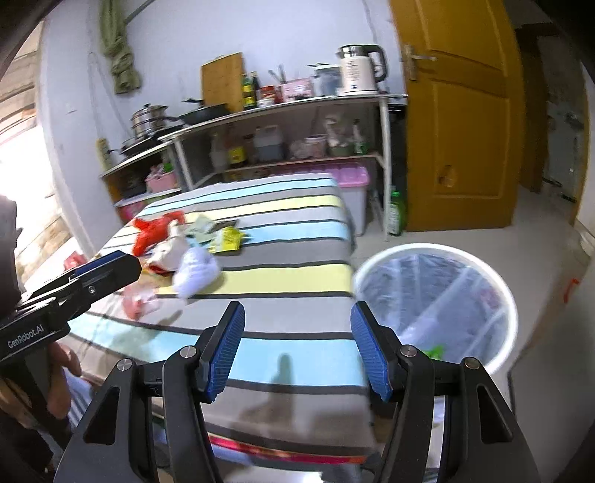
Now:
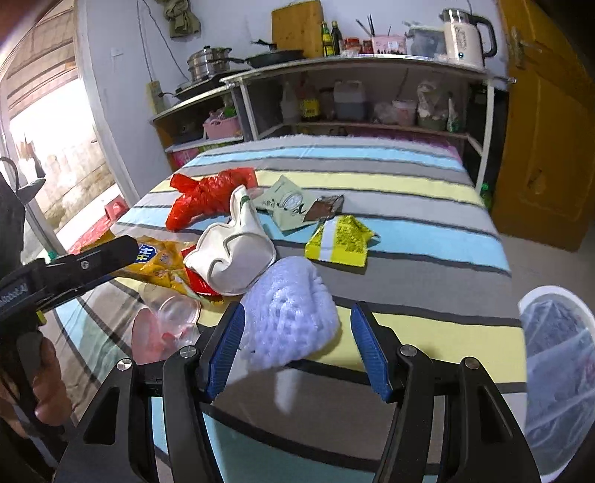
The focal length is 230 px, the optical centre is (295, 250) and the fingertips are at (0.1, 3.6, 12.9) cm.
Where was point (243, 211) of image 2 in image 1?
[178, 238]
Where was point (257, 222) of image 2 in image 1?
[187, 243]
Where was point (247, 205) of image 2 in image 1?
[180, 234]
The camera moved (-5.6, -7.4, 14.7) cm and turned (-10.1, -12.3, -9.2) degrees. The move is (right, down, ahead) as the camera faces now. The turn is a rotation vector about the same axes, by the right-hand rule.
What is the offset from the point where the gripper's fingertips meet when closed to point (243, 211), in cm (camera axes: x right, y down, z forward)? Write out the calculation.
Match in image 1: (178, 238)
Lens distortion: too large to triangulate
Depth by eye ~ 14.8 cm
Right of the camera ~ -3.5 cm
Down from the camera ~ -2.6 cm
From the fingertips = (right, down, depth) - fingertips = (-3.5, -2.6, 14.8) - (0.1, 3.6, 12.9) = (-3.6, -6.2, 1.9) cm
If I closed now, would that point be between the fingertips? no
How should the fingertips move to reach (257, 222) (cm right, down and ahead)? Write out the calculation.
Match in image 1: (187, 243)
Lens distortion: too large to triangulate
Depth by eye ~ 14.3 cm
Right of the camera = (x - centre x) * depth / focal length = (257 - 295) * 14.3 / 230 = -2.4 cm
Down from the camera = (y - centre y) * depth / focal length = (222 - 250) * 14.3 / 230 = -1.7 cm
From the fingertips = (right, down, depth) - fingertips = (-2.4, -1.7, 14.3) - (0.1, 3.6, 12.9) = (-2.5, -5.3, 1.4) cm
If I closed now, would that point be between the fingertips? no
